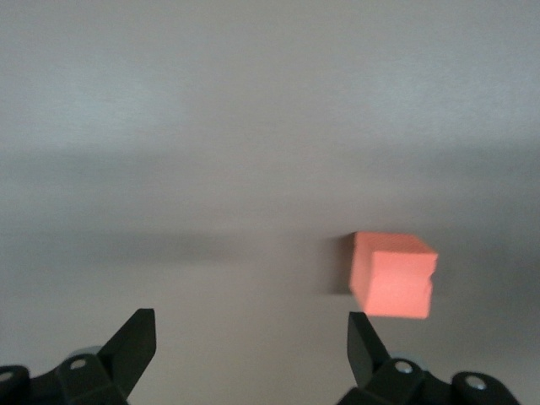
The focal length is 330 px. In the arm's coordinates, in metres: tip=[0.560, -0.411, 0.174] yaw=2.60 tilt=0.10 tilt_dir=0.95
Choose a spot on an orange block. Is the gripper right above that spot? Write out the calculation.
Orange block: at (391, 284)
Spot straight below the gripper: (263, 233)
Gap right in the picture: about 0.115 m
Gap up in the picture: about -0.035 m
Picture right, in the arm's axes = (cos(yaw), sin(yaw)) = (cos(2.60), sin(2.60)) = (-0.857, 0.516)
Picture up, in the arm's axes = (-sin(yaw), cos(yaw)) = (-0.516, -0.857)
Move = gap right * picture right + gap up * picture up = 0.115 * (-0.857, 0.516) + (-0.035) * (-0.516, -0.857) = (-0.080, 0.089) m
Target = tip + move = (0.560, -0.411) + (-0.080, 0.089) = (0.480, -0.322) m
Length of the move = sqrt((-0.080)^2 + 0.089^2) = 0.120 m
Lined up (within 0.02 m)? 0.120 >= 0.02, so no
